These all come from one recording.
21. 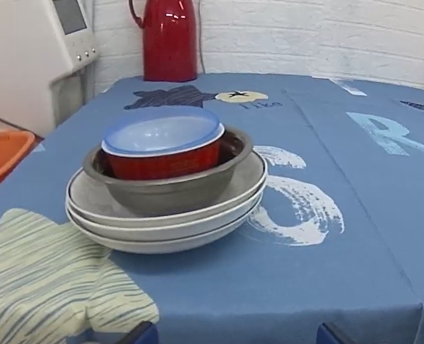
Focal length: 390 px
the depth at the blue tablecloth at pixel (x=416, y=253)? roughly 30.0 centimeters
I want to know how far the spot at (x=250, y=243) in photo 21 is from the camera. roughly 32.1 centimeters
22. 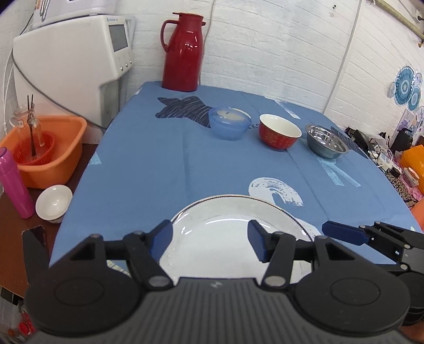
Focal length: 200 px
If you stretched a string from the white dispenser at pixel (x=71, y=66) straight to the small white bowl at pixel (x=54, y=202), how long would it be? roughly 41.0 centimeters
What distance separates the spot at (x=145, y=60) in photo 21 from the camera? roughly 94.0 centimeters
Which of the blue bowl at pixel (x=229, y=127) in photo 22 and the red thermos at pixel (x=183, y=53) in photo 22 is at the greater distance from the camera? the red thermos
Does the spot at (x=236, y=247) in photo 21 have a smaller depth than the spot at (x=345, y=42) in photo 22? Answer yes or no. yes
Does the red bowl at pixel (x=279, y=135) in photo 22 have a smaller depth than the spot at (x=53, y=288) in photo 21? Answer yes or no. no
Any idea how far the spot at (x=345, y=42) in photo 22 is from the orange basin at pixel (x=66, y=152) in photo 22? roughly 122.4 centimeters
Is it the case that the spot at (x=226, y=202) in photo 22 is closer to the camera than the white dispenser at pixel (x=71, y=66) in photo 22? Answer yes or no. yes
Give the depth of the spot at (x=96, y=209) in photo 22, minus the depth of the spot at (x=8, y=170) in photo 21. -44.5 centimeters
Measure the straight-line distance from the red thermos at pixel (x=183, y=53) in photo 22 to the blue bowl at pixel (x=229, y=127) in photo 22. roughly 39.1 centimeters
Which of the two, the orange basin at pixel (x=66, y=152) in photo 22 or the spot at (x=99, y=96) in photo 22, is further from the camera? the spot at (x=99, y=96) in photo 22
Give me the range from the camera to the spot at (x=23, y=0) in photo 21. roughly 73.1 centimeters
